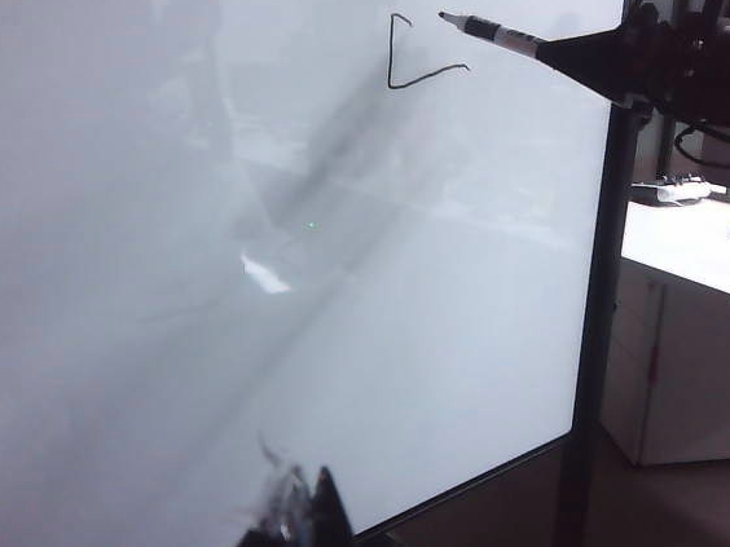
Operator: How far forward must the end effector still travel before its fingertips come level with the whiteboard at pixel x=263, y=202 (centimetres)?
Robot: Around 35.5 cm forward.
Operator: Would lining up on the whiteboard at pixel x=263, y=202 mean heading right? Write 1 for yes and 0 for no.
Robot: 0
